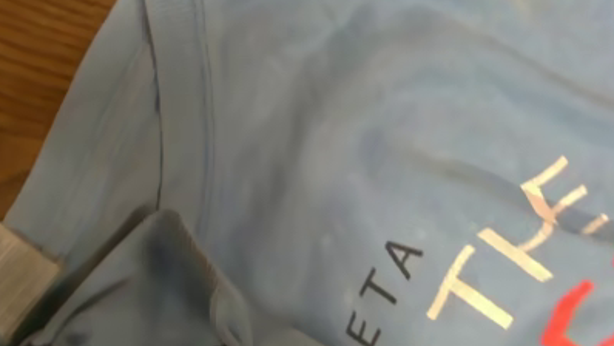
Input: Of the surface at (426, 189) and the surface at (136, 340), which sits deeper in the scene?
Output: The surface at (426, 189)
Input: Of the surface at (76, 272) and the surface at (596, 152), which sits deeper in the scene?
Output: The surface at (596, 152)
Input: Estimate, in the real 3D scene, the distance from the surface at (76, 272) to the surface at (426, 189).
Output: 122 mm
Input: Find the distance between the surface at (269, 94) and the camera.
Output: 171 mm
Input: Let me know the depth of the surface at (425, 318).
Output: 183 mm
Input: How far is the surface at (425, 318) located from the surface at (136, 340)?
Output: 101 mm
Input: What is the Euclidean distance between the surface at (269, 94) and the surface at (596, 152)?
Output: 126 mm
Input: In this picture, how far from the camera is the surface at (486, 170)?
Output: 190 mm
